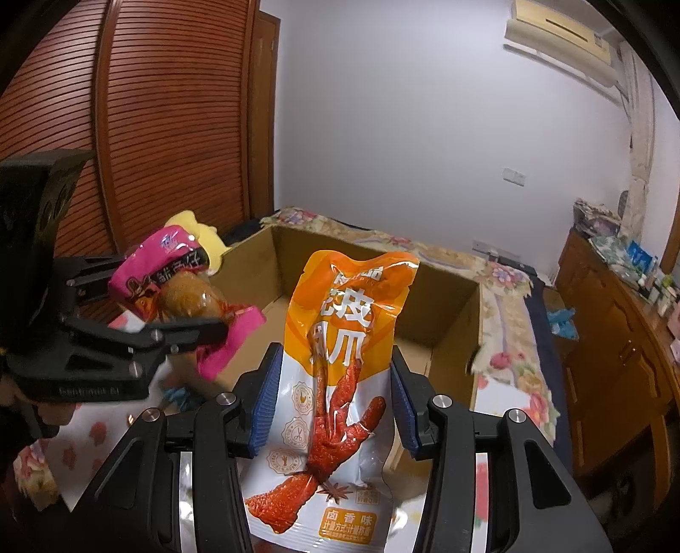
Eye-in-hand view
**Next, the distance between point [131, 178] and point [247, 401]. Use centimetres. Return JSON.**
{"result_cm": 94.2}

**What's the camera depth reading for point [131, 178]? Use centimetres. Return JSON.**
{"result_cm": 63.5}

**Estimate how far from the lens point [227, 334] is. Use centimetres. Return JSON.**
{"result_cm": 15.3}

